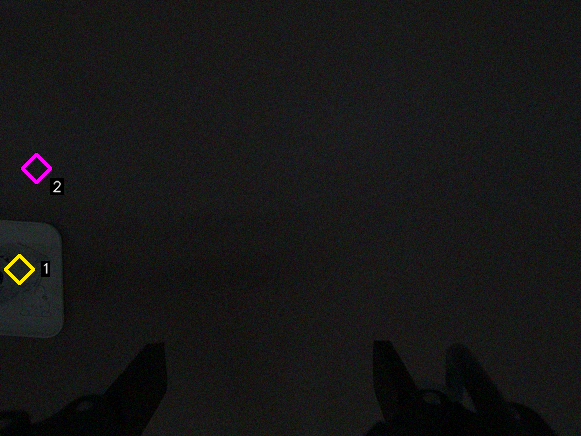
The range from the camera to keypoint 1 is 56.3 centimetres.
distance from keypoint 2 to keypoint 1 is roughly 17.8 centimetres
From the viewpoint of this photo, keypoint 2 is 61.3 centimetres away.
